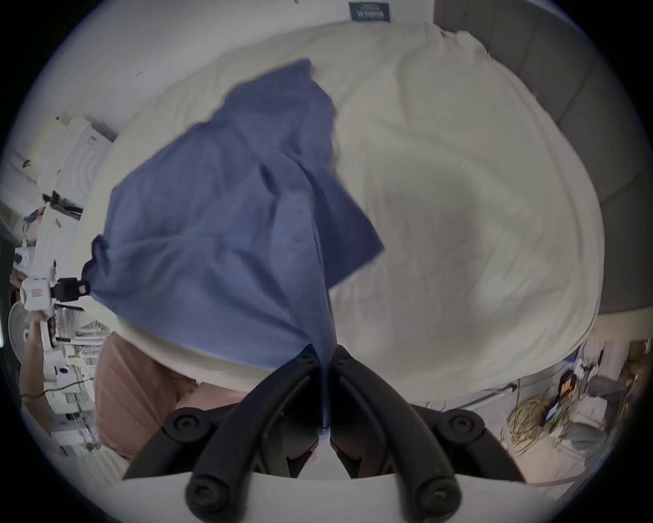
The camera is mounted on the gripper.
the point at column 320, row 178 depth: 0.169 m
the point at column 402, row 287 camera range: 0.147 m
the point at column 265, row 337 observed depth: 0.151 m
viewer distance to the point at column 229, row 132: 0.204 m
camera-to-point at column 382, row 367 distance: 0.139 m
